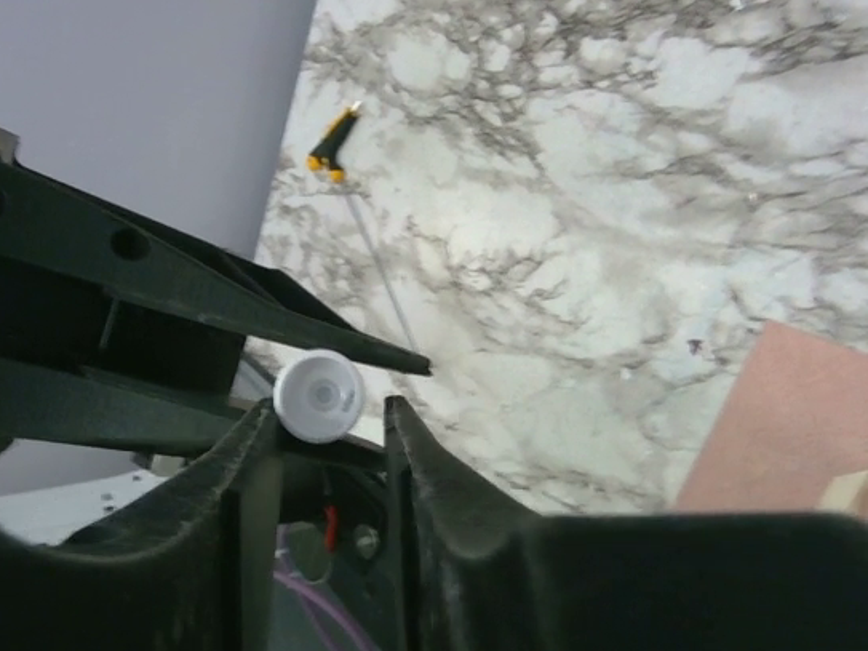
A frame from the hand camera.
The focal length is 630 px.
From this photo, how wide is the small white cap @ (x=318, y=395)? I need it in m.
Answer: 0.020
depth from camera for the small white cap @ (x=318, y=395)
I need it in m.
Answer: 0.134
